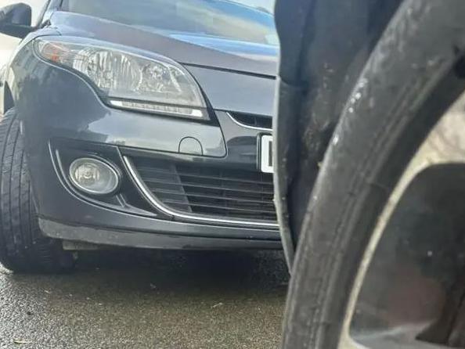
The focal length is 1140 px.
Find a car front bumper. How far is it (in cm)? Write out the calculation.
Location: (120, 145)
Edges: (16, 110), (277, 232)
Span in pixels = √((277 - 16)² + (232 - 110)²) = 288 px
Actual span ≈ 83.1 cm
Distance = focal length · actual span / span in pixels = 1140 · 83.1 / 288 = 328.9 cm
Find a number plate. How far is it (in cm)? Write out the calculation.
Location: (266, 154)
Edges: (266, 135), (266, 172)
Span in pixels = 172 - 135 = 37 px
Actual span ≈ 10.8 cm
Distance = focal length · actual span / span in pixels = 1140 · 10.8 / 37 = 332.8 cm
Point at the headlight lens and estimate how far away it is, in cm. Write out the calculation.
Location: (127, 77)
Edges: (35, 43), (204, 106)
Span in pixels = √((204 - 35)² + (106 - 43)²) = 180 px
Actual span ≈ 52.4 cm
Distance = focal length · actual span / span in pixels = 1140 · 52.4 / 180 = 331.9 cm
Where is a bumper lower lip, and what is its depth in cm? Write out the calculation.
Location: (149, 239)
Edges: (41, 230), (281, 246)
Span in pixels = √((281 - 41)² + (246 - 230)²) = 241 px
Actual span ≈ 69.7 cm
Distance = focal length · actual span / span in pixels = 1140 · 69.7 / 241 = 329.7 cm
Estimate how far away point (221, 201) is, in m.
3.347
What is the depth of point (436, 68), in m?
1.902
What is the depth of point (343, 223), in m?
2.012
